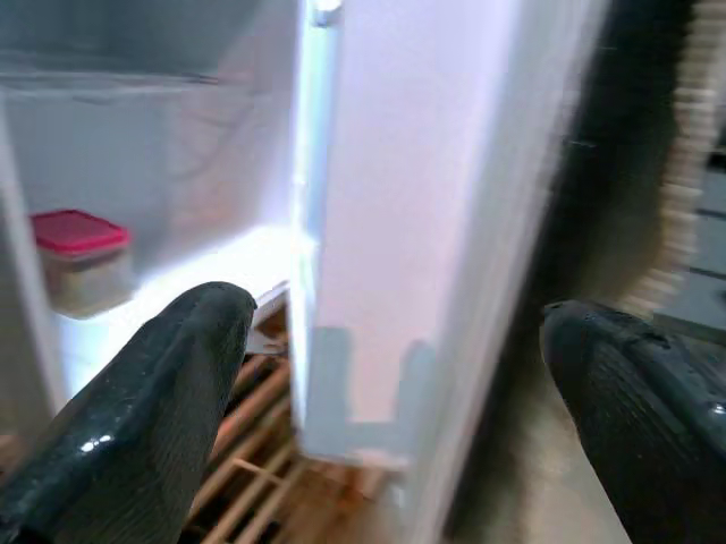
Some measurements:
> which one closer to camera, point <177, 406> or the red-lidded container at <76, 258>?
It's point <177, 406>.
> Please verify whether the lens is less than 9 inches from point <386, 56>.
Yep.
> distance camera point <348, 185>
Roughly 6.6 inches from the viewpoint.
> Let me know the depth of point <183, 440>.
Roughly 2.7 inches from the viewpoint.
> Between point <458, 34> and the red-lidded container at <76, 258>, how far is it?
The distance is about 14.3 inches.
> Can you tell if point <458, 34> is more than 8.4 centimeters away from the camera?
Yep.
